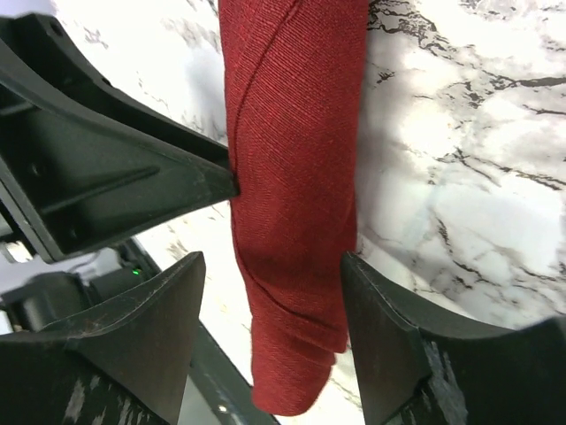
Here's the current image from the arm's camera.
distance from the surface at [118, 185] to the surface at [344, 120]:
10.0 centimeters
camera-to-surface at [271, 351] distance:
16.3 centimeters
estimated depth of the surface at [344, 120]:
12.7 centimeters
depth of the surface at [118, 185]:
15.1 centimeters
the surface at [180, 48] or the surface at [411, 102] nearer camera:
The surface at [411, 102]
